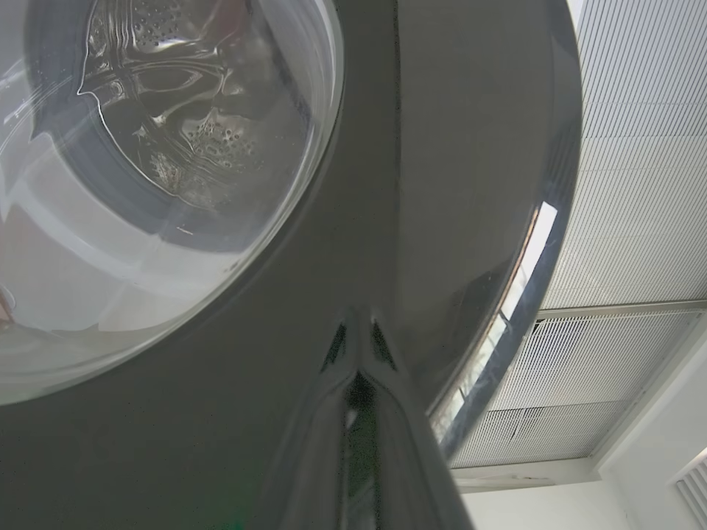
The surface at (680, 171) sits 125.9 centimeters from the camera.
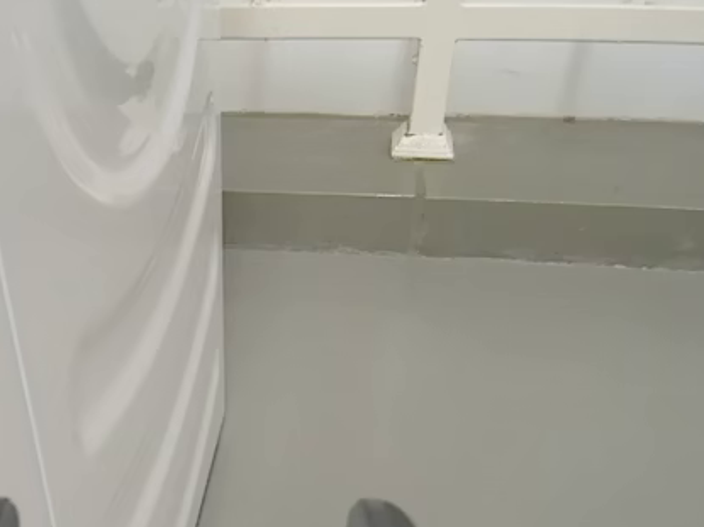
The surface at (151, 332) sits 39.8 centimeters from the camera.
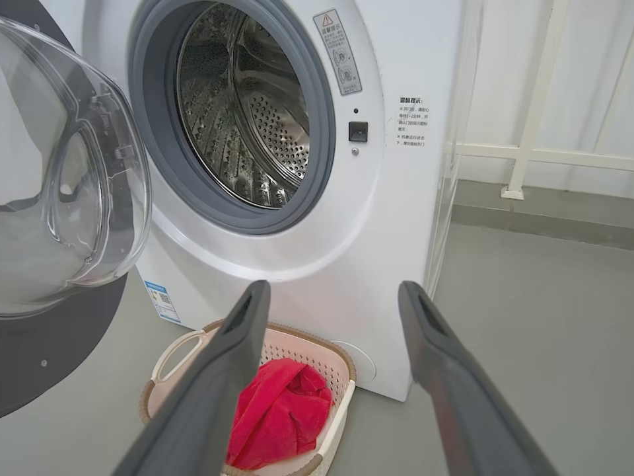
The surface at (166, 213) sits 57.6 centimeters from the camera.
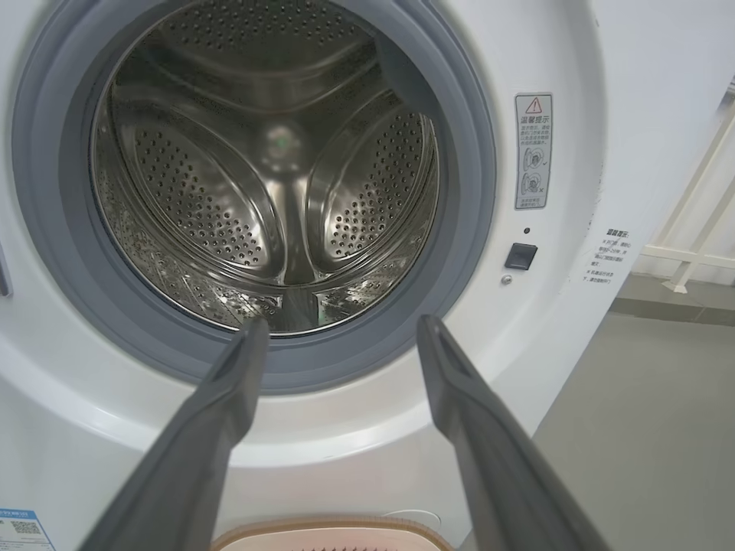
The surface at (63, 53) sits 18.3 centimeters from the camera.
